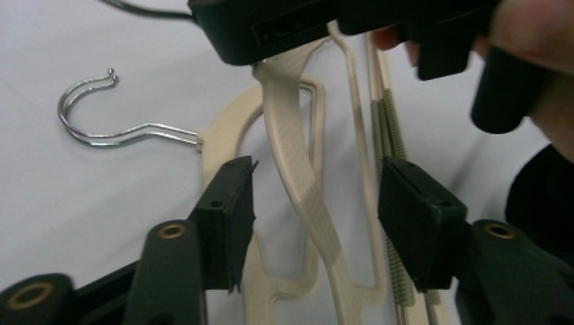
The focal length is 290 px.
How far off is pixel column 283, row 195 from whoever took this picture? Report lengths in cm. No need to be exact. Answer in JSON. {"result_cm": 17}
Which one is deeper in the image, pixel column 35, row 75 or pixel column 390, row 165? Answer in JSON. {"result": "pixel column 35, row 75"}
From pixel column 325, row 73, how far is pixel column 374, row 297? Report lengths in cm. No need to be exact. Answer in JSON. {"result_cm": 17}
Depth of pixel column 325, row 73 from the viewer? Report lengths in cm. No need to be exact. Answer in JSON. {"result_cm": 24}
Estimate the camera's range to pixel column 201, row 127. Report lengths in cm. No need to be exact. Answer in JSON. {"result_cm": 18}
